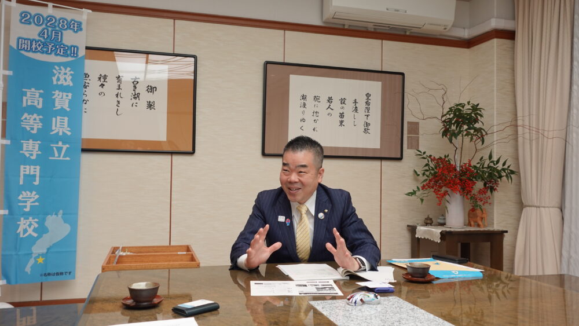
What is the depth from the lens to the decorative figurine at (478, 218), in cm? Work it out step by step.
Edges: (478, 208), (478, 227)
True size across the line of sight ≈ 16.1 cm
Size in pixels = 227 − 208 = 19 px
Focal length ≈ 450 px
Distance = focal length × true size / size in pixels = 450 × 16.1 / 19 = 381.3 cm
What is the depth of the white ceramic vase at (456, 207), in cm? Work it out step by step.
Edges: (452, 191), (452, 227)
True size across the line of sight ≈ 30.2 cm
Size in pixels = 227 − 191 = 36 px
Distance = focal length × true size / size in pixels = 450 × 30.2 / 36 = 377.5 cm
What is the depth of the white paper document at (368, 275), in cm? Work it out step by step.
Edges: (337, 270), (394, 270)
True size across the line of sight ≈ 23.0 cm
Size in pixels = 394 − 337 = 57 px
Distance = focal length × true size / size in pixels = 450 × 23.0 / 57 = 181.6 cm
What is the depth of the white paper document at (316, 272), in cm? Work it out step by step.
Edges: (276, 266), (348, 278)
True size across the line of sight ≈ 29.6 cm
Size in pixels = √((348 − 276)² + (278 − 266)²) = 73 px
Distance = focal length × true size / size in pixels = 450 × 29.6 / 73 = 182.5 cm
